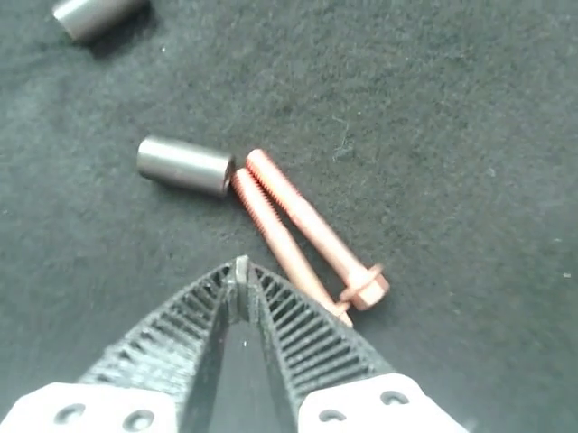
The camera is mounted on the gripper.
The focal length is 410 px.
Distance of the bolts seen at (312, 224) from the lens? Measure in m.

It's 0.158 metres away.

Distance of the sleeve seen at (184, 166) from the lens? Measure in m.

It's 0.157 metres away.

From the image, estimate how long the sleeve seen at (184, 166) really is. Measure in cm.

Somewhere around 3.6 centimetres.

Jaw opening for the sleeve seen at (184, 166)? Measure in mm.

I'd say 18 millimetres.

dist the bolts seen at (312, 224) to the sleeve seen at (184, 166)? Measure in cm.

It's about 5.3 centimetres.

